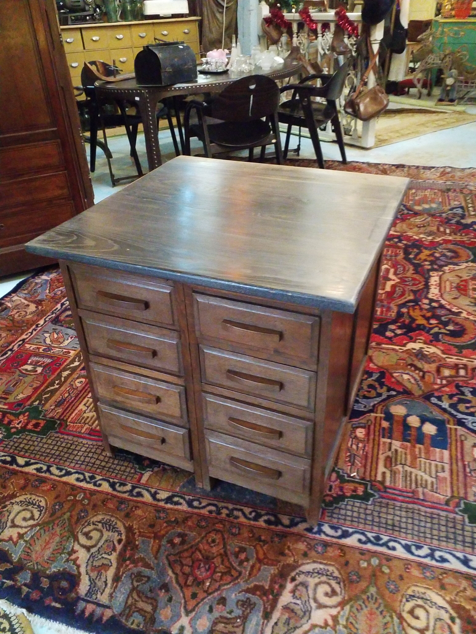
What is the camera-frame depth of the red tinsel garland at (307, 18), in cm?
501.8
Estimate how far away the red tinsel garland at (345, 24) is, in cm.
464.5
